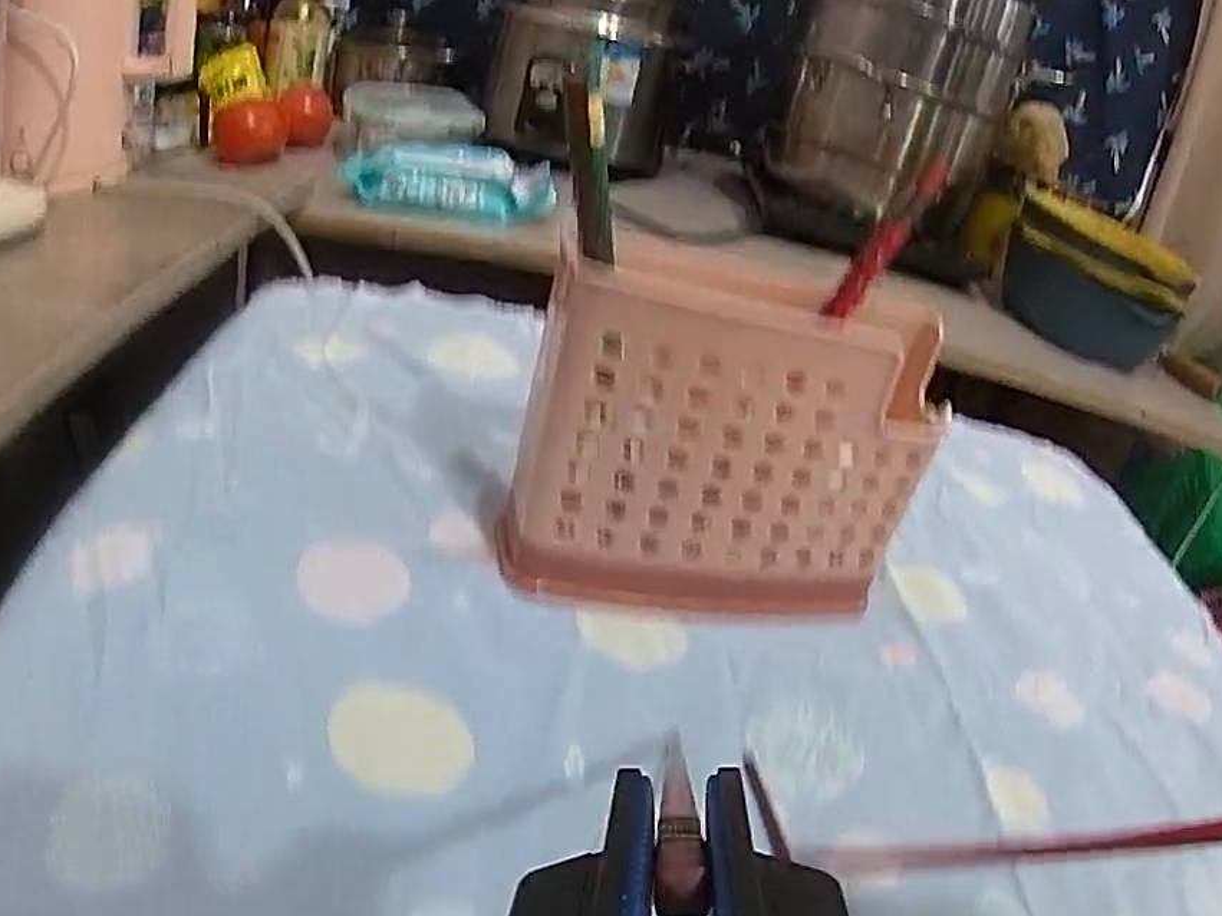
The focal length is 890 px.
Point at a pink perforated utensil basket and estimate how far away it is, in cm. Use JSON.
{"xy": [728, 451], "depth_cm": 35.9}
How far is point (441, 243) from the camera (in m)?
0.709
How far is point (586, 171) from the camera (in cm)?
28.5
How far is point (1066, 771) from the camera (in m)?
0.378
